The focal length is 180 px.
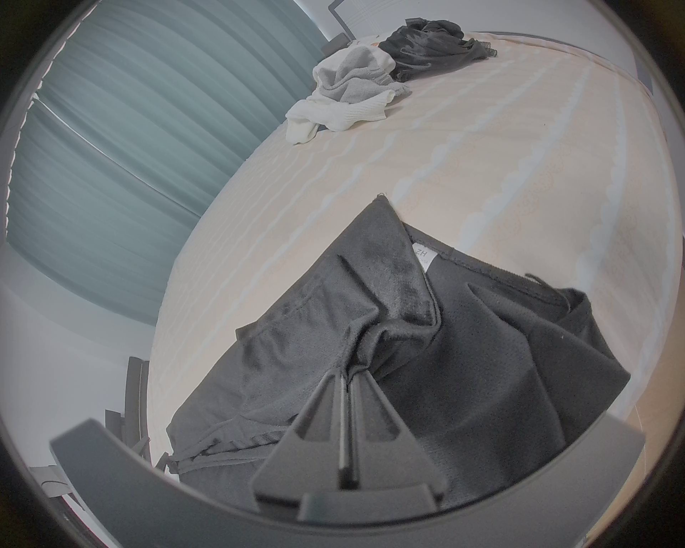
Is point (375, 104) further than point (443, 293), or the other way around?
point (375, 104)

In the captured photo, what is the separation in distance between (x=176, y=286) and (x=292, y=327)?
902mm

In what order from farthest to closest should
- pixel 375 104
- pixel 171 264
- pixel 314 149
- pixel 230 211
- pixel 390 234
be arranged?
1. pixel 171 264
2. pixel 230 211
3. pixel 314 149
4. pixel 375 104
5. pixel 390 234

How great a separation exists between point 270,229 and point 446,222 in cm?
24.6

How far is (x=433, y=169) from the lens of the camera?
0.15 m

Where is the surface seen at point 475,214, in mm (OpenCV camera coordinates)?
(99, -44, 115)

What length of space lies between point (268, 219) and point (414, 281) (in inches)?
10.56

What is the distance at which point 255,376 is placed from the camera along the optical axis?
0.15 m

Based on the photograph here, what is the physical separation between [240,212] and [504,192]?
20.38 inches

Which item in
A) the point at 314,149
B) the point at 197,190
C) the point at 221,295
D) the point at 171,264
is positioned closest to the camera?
the point at 221,295

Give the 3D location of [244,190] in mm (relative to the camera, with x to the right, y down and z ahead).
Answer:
(-313, -267, 525)

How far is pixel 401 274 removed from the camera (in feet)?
0.40

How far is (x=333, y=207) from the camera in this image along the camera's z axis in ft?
0.68

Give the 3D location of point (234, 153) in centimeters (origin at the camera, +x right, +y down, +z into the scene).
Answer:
(-82.7, -91.8, 114.3)

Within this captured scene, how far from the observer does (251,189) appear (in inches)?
18.84

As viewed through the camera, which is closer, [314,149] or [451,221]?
[451,221]

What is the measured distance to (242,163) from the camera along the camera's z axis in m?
1.23

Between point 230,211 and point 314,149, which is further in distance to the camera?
point 230,211

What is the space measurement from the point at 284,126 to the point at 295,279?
0.99 metres

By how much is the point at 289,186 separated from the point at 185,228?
1.64 meters

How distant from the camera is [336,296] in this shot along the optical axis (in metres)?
0.14

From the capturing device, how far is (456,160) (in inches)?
5.51

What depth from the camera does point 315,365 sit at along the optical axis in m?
0.13
